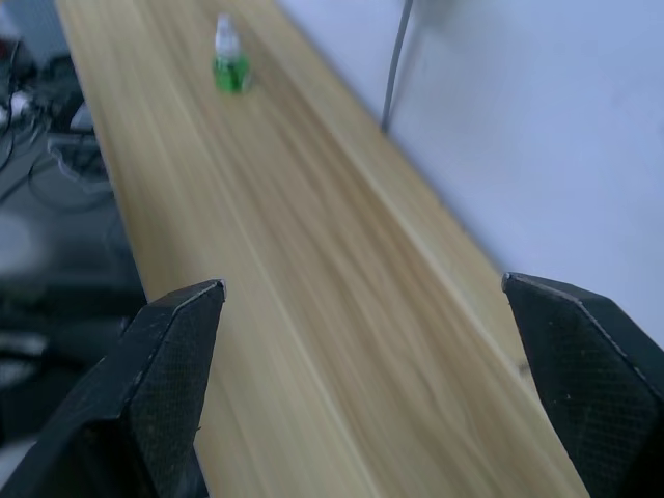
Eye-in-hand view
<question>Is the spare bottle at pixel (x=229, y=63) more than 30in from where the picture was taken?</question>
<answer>Nope</answer>
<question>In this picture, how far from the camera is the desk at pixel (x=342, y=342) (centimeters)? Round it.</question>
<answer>36cm</answer>
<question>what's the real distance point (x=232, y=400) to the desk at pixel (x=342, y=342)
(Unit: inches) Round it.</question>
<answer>4in</answer>
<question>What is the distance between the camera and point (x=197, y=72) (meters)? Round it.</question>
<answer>0.56m</answer>
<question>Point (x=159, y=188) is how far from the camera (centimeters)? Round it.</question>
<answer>44cm</answer>
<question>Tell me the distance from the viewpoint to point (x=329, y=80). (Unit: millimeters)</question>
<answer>546mm</answer>
